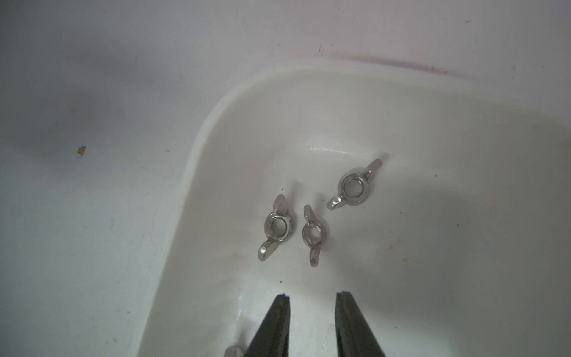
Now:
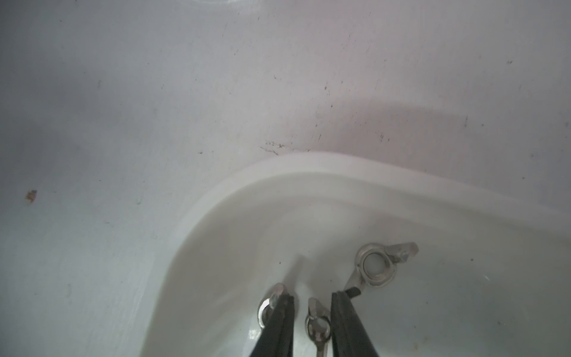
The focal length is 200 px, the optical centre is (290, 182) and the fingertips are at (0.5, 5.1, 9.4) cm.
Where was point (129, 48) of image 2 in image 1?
[160, 29]
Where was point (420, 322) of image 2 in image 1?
[394, 228]
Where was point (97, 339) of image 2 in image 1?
[135, 259]
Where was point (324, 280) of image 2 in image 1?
[316, 200]
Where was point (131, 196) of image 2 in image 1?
[162, 145]
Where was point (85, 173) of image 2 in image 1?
[124, 130]
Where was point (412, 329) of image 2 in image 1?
[387, 233]
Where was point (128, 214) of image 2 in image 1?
[159, 161]
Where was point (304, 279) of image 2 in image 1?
[300, 201]
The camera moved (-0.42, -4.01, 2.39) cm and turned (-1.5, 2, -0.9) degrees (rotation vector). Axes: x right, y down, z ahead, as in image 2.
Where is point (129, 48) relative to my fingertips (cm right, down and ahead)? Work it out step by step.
In image 1: (160, 29)
Lens distortion: small, but non-square pixels can throw off triangulation
Depth by eye ≈ 14.2 cm
Right of the camera ≈ -11.5 cm
Down from the camera ≈ -8.9 cm
Offset = (right, down, depth) - fingertips = (-11.5, -8.9, 14.2) - (0.5, 5.1, 9.4) = (-12.0, -14.0, 4.8) cm
Would the fingertips close on that exact spot? no
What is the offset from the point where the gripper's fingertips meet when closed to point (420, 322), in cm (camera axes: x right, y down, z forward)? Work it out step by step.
In image 1: (394, 228)
Lens distortion: small
Without the rotation = (394, 228) rotated by (1.5, -2, 0.9) degrees = (384, 223)
Parallax in y = 223 - 322 = -99 px
Pixels from centre = 223 - 182 = 41 px
Depth = (focal length * move down - pixels from centre * move ahead) / parallax = (200 * (-4.01) - 41 * 2.39) / (-99) = (-802 - 97.99) / (-99) = -899.99 / (-99) = 9.1 cm
Right of the camera ≈ 5.9 cm
Down from the camera ≈ 6.0 cm
Offset = (right, down, depth) - fingertips = (5.9, 6.0, 9.1) - (0.5, 5.1, 9.4) = (5.4, 0.9, -0.3) cm
Would the fingertips close on that exact spot? no
